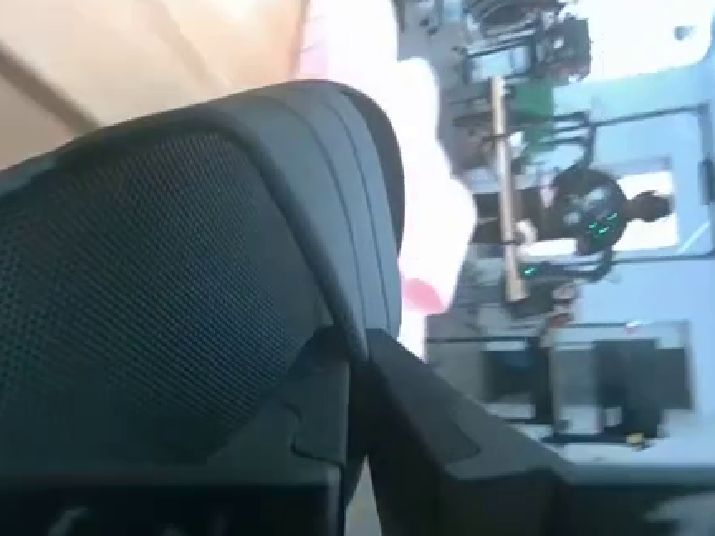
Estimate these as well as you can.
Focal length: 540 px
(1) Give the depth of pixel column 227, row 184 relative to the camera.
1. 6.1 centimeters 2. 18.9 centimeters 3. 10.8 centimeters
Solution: 3
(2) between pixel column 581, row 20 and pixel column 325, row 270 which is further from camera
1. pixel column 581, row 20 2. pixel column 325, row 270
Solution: 1
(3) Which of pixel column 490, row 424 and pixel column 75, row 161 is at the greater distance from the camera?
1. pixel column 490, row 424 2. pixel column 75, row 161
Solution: 2
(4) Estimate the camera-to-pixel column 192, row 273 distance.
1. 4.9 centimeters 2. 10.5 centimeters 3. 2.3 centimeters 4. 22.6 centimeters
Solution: 2
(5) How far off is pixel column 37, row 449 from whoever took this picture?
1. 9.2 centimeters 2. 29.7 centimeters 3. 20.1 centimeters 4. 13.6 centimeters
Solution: 1
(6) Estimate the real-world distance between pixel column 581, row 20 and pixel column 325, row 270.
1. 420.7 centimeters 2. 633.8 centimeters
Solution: 1
